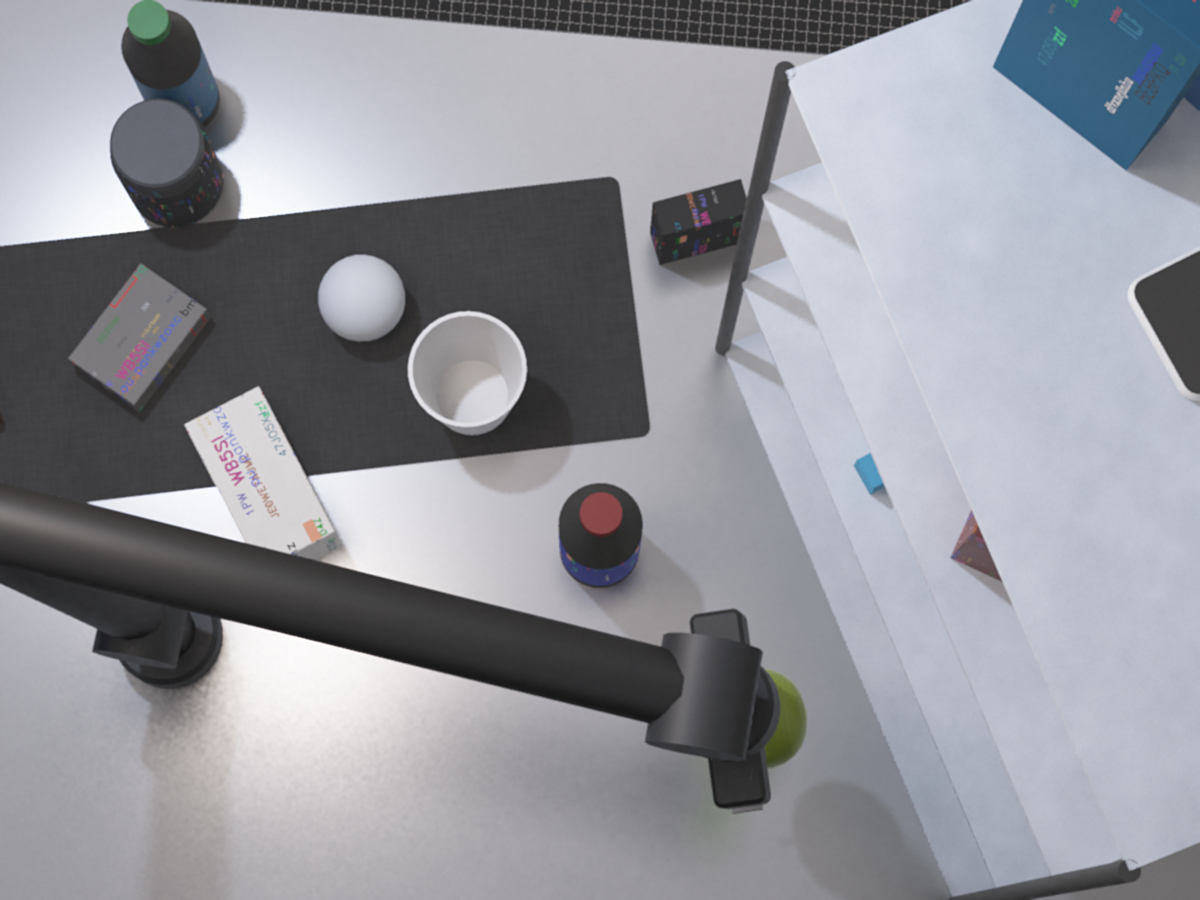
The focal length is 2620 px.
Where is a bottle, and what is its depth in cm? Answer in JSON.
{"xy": [169, 60], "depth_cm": 194.7}
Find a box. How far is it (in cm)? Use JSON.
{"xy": [697, 221], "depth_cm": 198.6}
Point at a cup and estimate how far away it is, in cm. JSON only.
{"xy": [467, 371], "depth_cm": 204.2}
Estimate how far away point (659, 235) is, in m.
2.004
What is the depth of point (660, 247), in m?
2.021
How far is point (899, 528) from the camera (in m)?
1.806
